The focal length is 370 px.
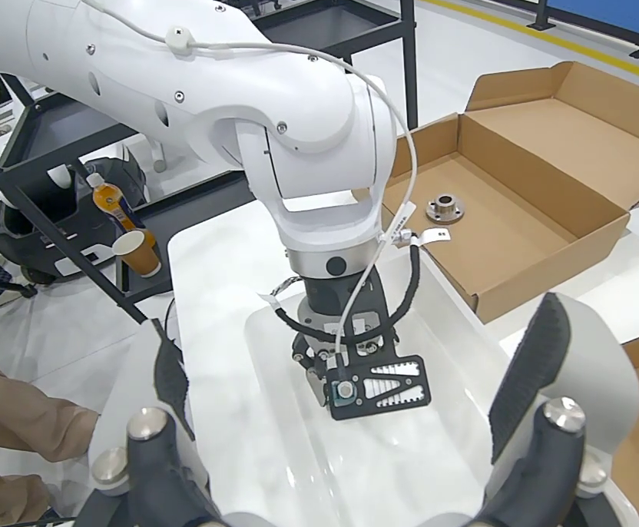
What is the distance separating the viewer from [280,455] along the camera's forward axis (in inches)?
14.08

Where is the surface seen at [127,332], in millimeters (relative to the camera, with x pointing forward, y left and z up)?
(1408, 697, -260)

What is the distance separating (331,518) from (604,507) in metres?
0.31

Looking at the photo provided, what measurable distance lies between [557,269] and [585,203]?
11.0cm

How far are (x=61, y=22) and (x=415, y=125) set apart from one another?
70.6 cm

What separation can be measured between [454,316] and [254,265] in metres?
0.29

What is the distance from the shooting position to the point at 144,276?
49.41 inches

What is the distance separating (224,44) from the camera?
0.21 metres

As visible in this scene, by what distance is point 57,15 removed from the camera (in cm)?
22.9

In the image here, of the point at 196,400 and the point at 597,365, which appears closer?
the point at 597,365

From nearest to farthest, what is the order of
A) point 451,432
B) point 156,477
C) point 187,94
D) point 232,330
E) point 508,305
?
point 156,477 < point 187,94 < point 451,432 < point 508,305 < point 232,330

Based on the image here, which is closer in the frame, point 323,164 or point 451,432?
point 323,164

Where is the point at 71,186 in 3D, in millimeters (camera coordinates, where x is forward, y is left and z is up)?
(1441, 908, 273)

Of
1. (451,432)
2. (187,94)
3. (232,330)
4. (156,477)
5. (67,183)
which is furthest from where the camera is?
(67,183)

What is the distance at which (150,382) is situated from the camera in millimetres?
89

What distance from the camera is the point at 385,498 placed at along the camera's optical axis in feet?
1.02

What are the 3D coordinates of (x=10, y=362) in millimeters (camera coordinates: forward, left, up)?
(1442, 1147, -374)

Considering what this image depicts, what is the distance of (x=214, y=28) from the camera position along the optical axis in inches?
8.53

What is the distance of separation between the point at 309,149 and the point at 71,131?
77.7 cm

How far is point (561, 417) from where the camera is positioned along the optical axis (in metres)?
0.07

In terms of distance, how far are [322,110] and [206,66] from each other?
68 mm

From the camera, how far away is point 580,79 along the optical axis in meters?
0.56

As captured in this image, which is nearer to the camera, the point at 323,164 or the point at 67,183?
the point at 323,164
